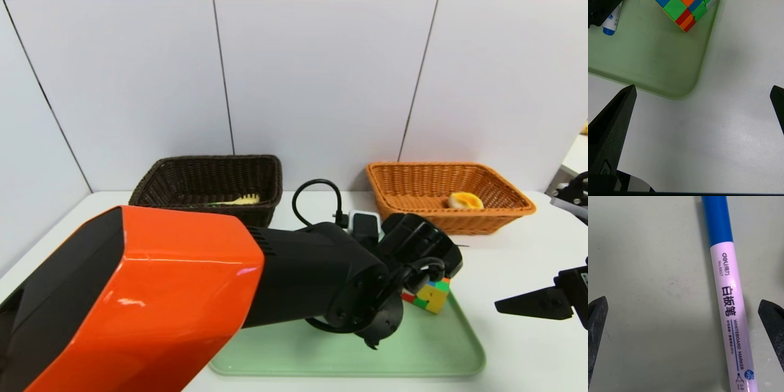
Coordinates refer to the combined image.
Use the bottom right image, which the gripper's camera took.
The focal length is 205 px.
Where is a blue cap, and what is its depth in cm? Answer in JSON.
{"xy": [718, 222], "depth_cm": 13.1}
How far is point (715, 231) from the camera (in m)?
0.132
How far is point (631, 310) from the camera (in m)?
0.144
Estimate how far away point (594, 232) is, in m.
0.147
